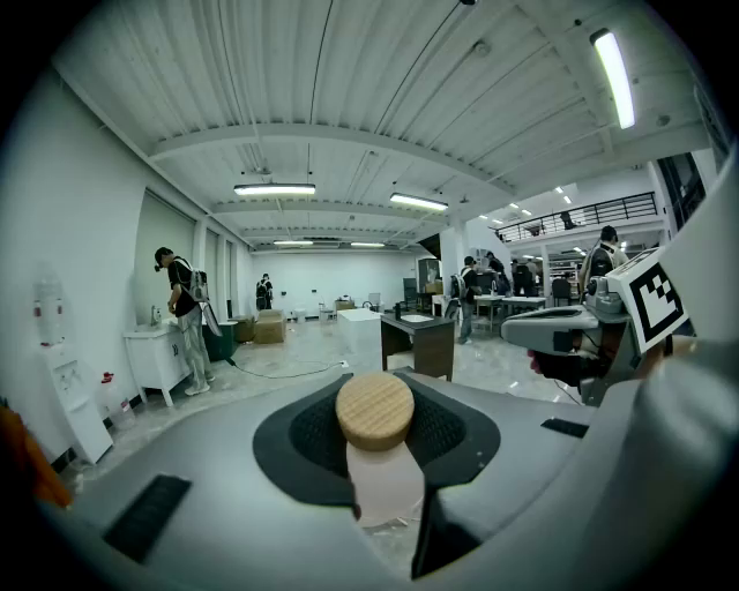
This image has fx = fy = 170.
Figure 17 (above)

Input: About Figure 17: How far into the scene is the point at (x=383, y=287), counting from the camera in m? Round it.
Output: 6.3 m.
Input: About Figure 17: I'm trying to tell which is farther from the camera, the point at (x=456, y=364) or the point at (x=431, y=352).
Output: The point at (x=456, y=364).
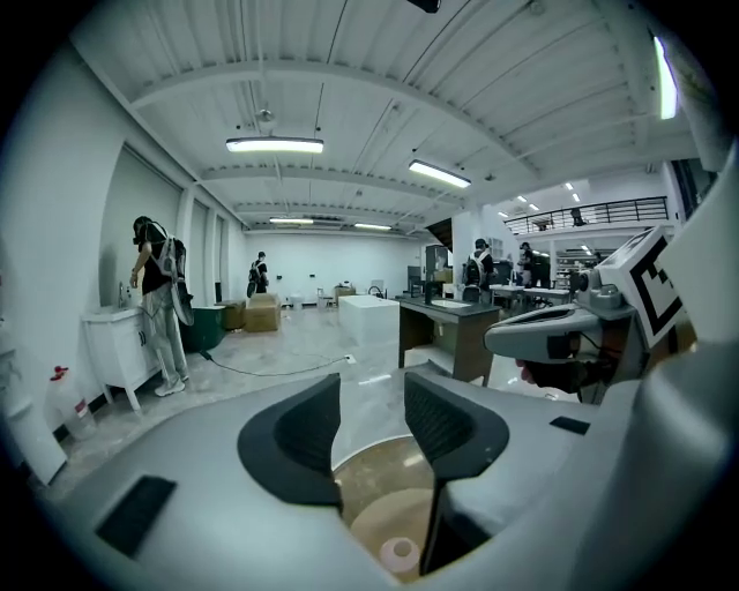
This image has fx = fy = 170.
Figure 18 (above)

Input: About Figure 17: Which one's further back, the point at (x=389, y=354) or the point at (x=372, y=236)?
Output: The point at (x=372, y=236).
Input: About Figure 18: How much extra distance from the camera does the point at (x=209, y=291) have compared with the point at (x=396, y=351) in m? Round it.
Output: 0.7 m.
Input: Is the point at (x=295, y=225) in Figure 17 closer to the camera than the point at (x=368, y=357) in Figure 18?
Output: No.
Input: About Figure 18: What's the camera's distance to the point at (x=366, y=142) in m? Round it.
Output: 2.1 m.
